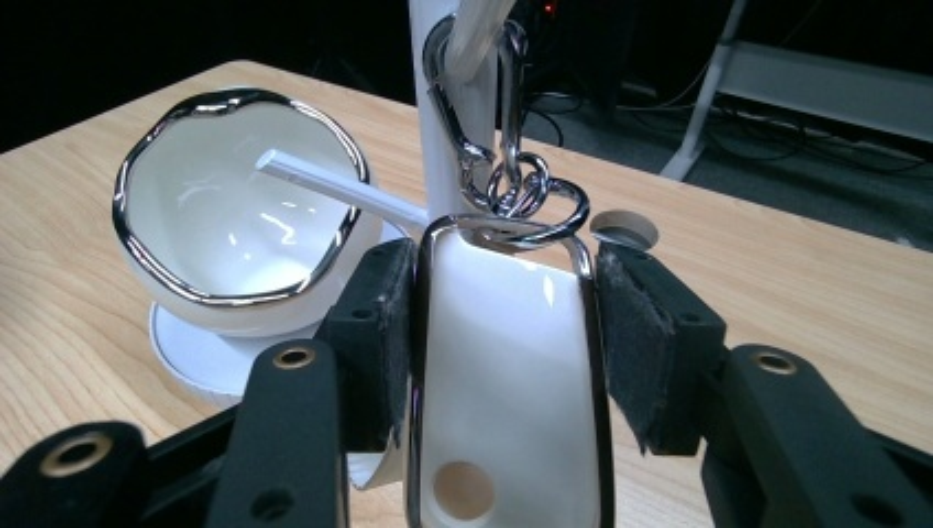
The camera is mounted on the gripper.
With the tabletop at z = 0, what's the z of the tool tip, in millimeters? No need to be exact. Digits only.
150
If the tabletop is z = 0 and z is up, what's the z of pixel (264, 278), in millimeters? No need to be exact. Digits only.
27
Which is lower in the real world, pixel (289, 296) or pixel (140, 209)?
pixel (289, 296)
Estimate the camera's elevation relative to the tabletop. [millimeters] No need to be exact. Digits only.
233
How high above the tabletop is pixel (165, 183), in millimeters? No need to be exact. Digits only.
92
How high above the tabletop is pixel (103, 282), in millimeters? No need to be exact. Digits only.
0
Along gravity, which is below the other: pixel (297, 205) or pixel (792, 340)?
pixel (792, 340)
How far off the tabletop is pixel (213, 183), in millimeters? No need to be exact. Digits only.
81
